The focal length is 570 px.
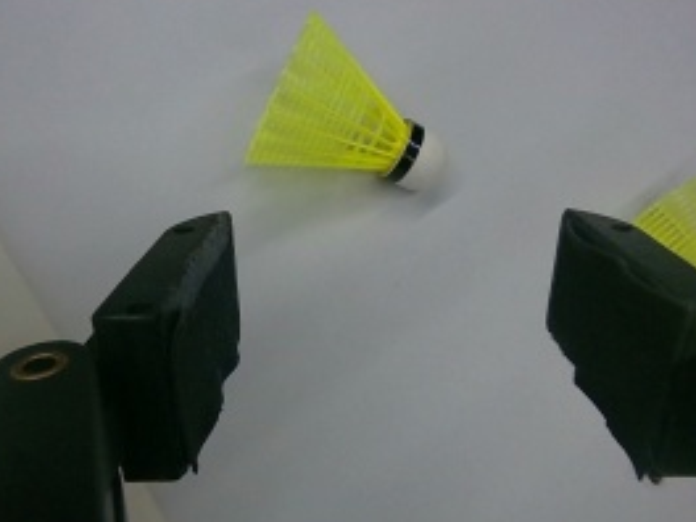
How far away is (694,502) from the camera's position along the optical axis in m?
0.223

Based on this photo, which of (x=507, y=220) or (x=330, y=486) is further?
(x=507, y=220)

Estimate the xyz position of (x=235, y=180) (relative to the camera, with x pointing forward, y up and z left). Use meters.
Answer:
(0.250, 0.035, 0.049)

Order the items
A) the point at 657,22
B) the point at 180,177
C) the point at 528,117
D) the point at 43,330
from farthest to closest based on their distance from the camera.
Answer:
the point at 657,22 > the point at 528,117 > the point at 180,177 > the point at 43,330

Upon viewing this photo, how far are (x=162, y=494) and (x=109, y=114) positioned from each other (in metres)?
0.162

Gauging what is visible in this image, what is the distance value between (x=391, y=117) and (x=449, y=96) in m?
0.061

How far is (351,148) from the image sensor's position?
0.752 feet

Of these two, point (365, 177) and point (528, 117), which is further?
point (528, 117)

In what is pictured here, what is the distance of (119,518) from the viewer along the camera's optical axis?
5.8 centimetres

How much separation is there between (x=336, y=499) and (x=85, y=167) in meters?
0.171

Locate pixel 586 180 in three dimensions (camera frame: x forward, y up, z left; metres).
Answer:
(0.271, 0.038, -0.113)

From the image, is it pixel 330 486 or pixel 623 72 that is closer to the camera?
pixel 330 486

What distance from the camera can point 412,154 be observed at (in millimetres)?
234

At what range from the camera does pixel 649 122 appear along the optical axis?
288mm

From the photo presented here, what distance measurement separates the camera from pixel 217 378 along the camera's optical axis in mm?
92

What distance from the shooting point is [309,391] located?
22.2cm

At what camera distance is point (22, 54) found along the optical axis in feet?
0.853

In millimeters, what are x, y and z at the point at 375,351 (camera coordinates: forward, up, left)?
(230, -37, -11)

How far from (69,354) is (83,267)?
0.169 meters

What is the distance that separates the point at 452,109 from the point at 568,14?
96 mm

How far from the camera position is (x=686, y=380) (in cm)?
7.5

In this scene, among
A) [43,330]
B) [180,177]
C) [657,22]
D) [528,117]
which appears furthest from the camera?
[657,22]

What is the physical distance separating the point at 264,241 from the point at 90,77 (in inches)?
4.38
